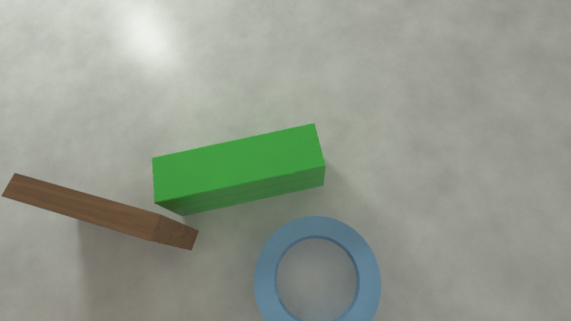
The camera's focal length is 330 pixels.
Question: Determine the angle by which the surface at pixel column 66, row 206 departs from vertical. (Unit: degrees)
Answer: 90

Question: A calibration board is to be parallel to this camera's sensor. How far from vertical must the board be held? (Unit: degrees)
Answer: 70

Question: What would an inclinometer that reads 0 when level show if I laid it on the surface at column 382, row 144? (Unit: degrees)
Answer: 0

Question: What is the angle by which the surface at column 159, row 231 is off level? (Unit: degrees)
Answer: 89

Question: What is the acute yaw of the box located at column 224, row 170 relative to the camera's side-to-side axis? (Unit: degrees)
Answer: 11

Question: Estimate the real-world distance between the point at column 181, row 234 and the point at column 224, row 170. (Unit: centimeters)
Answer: 7.2

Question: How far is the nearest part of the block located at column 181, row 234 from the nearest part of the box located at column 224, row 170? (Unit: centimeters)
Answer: 0.9

